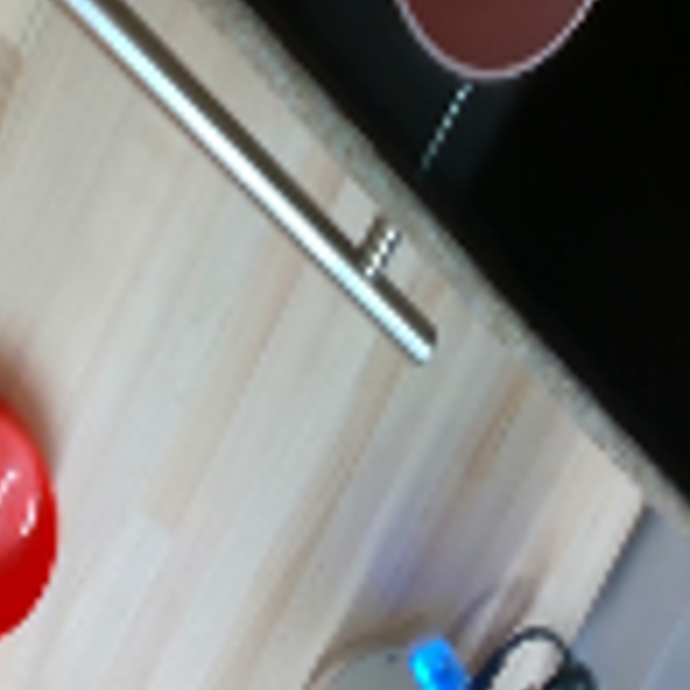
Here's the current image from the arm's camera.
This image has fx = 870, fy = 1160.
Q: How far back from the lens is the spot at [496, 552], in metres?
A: Approx. 0.717 metres.
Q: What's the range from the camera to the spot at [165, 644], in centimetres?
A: Approx. 66.2 centimetres.
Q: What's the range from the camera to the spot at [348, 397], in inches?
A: Approx. 25.6 inches.
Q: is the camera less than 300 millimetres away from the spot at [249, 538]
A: No.
